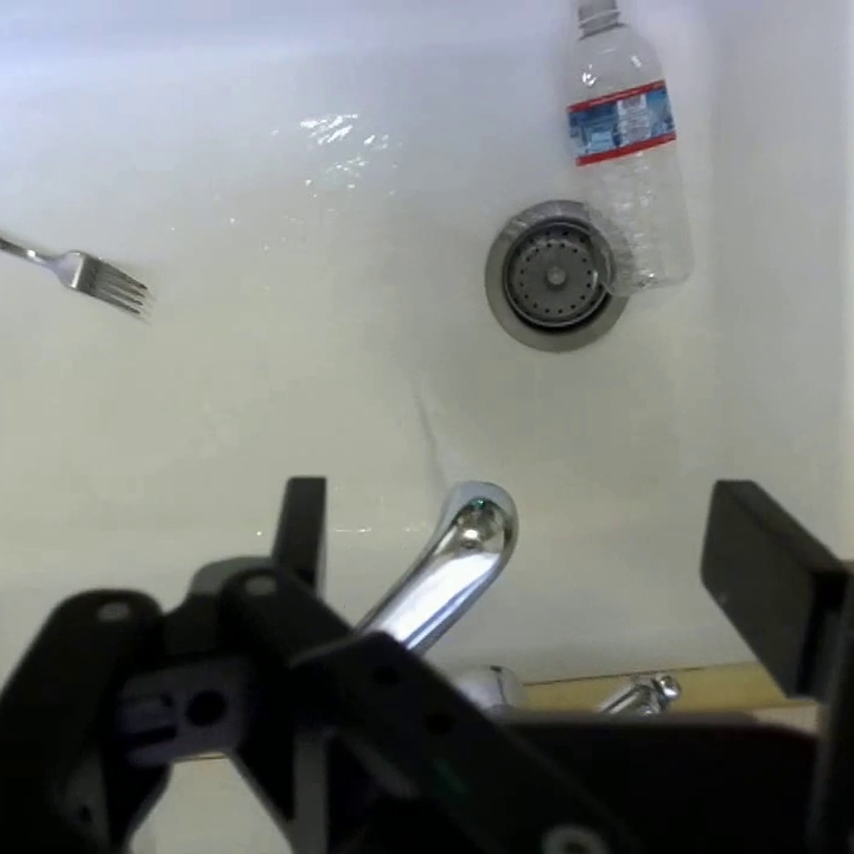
- A shout from the camera bounces off each object. Which of the drain or the chrome spout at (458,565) sends its echo back slower?
- The drain
- Compared with the right side of the image, does the left side show more or less of the plastic bottle at (622,126)?
- Less
- After the wrist spins the camera half a turn around its viewing axis, where would the plastic bottle at (622,126) be relative to the chrome spout: right or left?
- Left
- Suppose a lens blur is added that grows stronger with distance from the camera. Which of the drain or the chrome spout would be less blurred?
- The chrome spout
